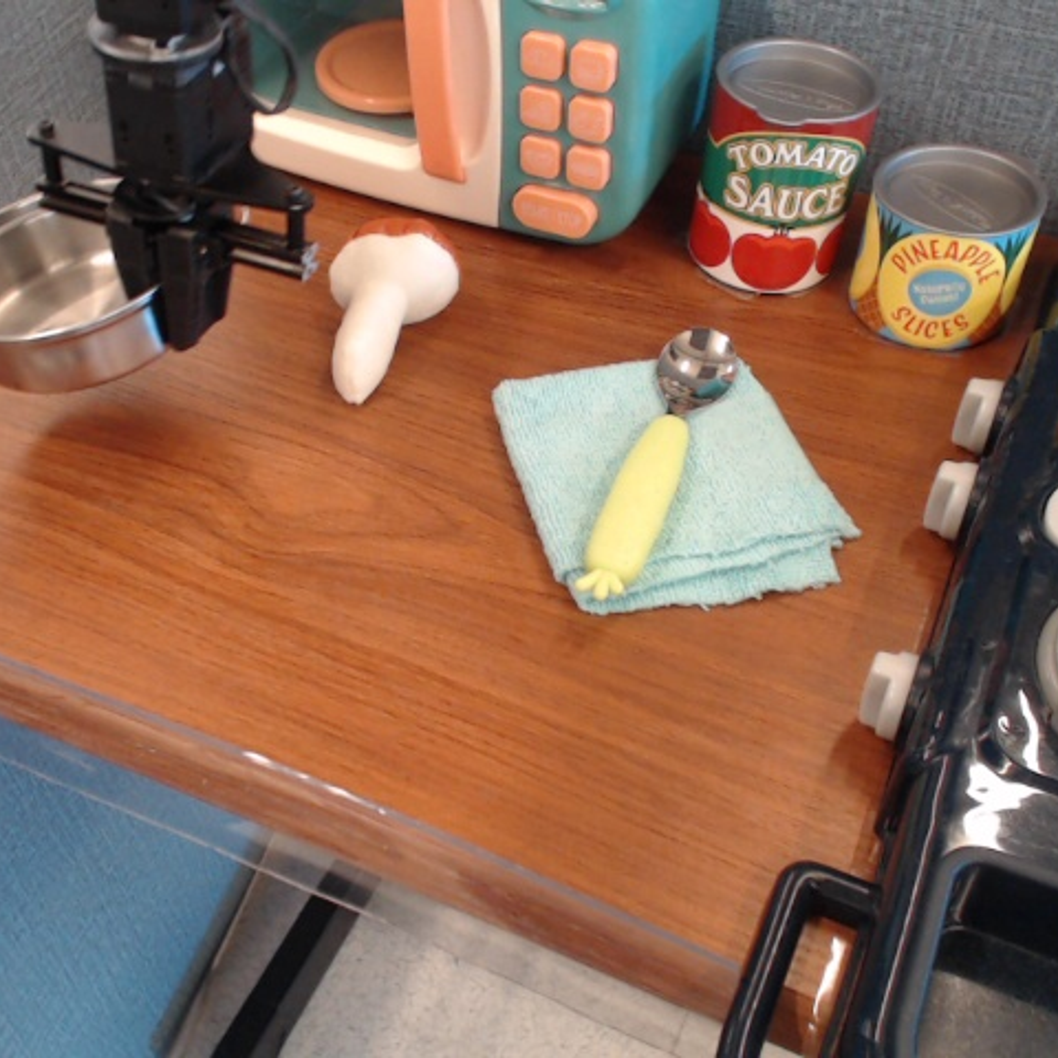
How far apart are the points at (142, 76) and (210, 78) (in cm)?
2.8
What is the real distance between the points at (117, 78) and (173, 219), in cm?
5.3
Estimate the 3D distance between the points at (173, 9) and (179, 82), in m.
0.022
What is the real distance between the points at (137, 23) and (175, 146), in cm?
3.9
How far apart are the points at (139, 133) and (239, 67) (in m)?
0.041
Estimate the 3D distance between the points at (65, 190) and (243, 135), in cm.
6.6
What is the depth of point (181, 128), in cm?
42.3
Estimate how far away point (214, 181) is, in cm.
44.2
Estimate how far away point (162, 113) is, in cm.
42.1
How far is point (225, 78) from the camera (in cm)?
43.6
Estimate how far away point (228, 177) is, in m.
0.445
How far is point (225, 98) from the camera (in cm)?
44.0
